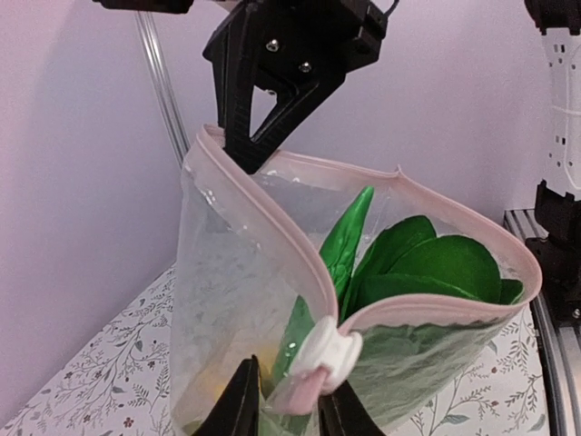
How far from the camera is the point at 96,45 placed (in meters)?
0.520

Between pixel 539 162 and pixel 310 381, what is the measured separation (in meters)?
0.637

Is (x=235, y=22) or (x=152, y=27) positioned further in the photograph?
(x=152, y=27)

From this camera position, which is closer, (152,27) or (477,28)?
(477,28)

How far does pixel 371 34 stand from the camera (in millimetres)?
137

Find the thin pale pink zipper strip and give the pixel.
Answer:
(265, 211)

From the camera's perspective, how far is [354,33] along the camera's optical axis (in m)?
0.135

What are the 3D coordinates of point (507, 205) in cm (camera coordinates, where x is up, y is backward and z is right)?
(1.7, -52.1, 44.5)

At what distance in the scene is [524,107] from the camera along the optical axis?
427 millimetres

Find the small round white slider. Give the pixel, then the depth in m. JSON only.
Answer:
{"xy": [324, 350], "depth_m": 0.069}

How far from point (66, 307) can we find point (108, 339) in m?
0.102

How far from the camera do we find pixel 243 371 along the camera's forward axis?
8.1 cm

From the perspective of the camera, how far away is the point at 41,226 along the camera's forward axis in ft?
1.420

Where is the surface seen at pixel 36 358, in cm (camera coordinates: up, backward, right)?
(-26.0, -38.8, -45.2)

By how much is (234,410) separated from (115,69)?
733 millimetres

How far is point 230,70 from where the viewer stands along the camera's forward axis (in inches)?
5.34

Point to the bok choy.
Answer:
(428, 268)

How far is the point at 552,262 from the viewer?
0.347m

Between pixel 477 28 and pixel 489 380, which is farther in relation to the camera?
pixel 477 28

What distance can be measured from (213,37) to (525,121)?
0.559m
